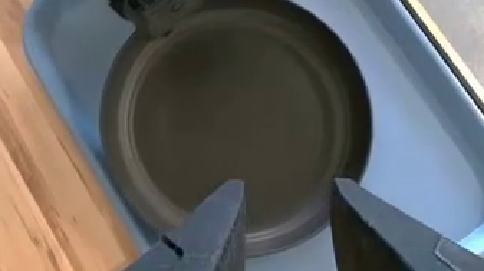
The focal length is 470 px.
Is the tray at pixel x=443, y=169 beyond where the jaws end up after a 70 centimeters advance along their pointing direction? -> No
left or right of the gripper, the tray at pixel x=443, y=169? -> right
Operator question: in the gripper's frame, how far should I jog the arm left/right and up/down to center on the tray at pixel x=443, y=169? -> Right by 18.8 centimeters and down by 16.1 centimeters
